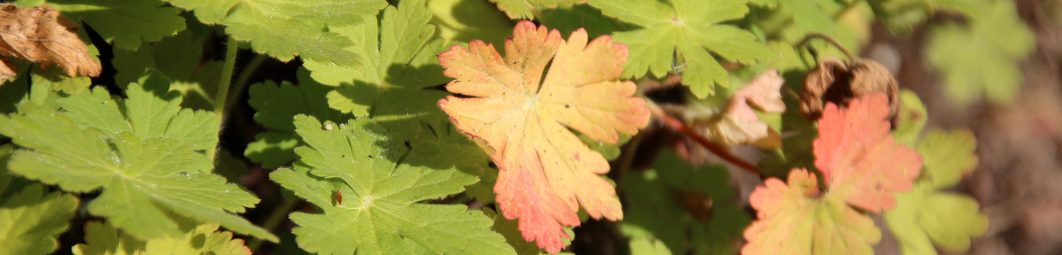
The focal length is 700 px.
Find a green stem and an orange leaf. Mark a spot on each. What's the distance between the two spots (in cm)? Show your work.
Green stem: at (223, 88), depth ≈ 21.4 cm
Orange leaf: at (863, 154), depth ≈ 24.2 cm
Difference in the image plane ≈ 21.0 cm
Depth difference = 24.2 - 21.4 = 2.8 cm
Straight-line distance = √(difference in the image plane² + depth difference²) = √(21.0² + 2.8²) = 21.2 cm
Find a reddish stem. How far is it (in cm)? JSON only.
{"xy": [699, 138], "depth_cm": 26.4}
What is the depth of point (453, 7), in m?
0.256
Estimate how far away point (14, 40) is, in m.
0.191
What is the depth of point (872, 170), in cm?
24.4
